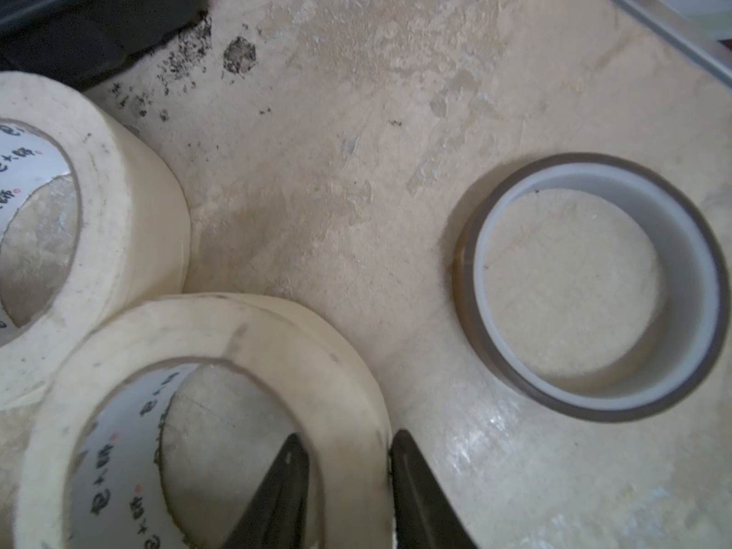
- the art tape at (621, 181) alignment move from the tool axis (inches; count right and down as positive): (4.1, -2.6)
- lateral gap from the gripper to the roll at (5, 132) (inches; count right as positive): -5.3
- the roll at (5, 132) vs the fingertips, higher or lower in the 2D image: higher
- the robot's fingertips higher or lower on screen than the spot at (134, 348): lower
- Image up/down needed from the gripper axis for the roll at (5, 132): up
